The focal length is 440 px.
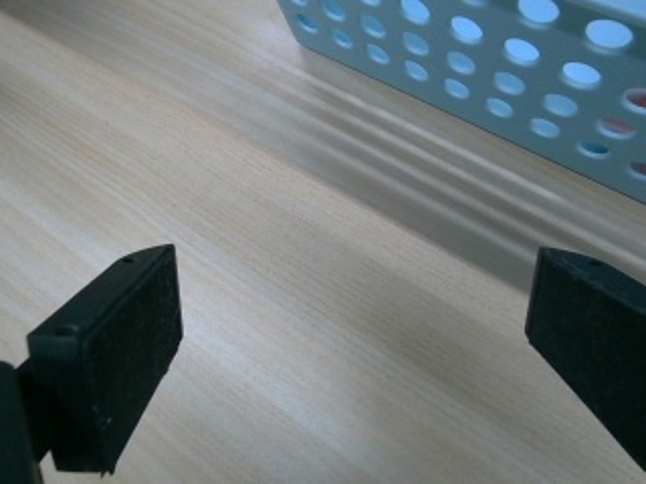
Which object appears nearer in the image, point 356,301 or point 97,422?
point 97,422

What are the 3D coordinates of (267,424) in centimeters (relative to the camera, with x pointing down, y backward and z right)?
(6.6, -15.9, -2.0)

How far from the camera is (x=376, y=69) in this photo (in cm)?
16.4

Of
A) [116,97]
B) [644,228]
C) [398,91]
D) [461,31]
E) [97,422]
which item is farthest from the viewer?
[116,97]

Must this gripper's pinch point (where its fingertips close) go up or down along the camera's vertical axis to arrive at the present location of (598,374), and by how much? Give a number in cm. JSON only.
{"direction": "down", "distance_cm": 1.7}

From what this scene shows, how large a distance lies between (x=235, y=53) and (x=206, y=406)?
14.7 centimetres

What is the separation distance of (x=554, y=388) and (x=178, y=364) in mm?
134

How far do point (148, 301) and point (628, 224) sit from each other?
0.499ft

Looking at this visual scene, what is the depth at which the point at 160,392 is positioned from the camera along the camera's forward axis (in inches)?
6.64

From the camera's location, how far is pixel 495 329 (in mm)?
150

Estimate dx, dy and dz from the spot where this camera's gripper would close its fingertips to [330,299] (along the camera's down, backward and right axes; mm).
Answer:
(15, -50, -4)

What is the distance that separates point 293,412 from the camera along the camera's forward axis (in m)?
0.158

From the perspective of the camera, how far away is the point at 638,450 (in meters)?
0.070

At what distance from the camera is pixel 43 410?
0.062m

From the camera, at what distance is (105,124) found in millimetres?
197

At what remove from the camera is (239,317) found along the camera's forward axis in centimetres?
16.8

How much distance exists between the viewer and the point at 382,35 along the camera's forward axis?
139mm

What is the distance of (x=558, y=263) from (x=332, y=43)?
0.118 meters

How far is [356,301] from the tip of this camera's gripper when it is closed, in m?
0.051

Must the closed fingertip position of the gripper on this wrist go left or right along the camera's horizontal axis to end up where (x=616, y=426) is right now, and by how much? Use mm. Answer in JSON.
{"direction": "right", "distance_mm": 43}

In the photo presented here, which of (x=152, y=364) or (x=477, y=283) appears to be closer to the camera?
(x=152, y=364)

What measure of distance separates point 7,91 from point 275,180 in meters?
0.150

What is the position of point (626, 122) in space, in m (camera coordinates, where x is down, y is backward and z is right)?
(-0.031, -0.113, 0.078)

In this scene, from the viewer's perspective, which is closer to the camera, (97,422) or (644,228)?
(97,422)

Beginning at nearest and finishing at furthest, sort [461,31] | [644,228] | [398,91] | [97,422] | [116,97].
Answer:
[97,422] → [461,31] → [644,228] → [398,91] → [116,97]

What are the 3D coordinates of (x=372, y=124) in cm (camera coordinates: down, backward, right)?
(-4.6, -17.2, 1.9)
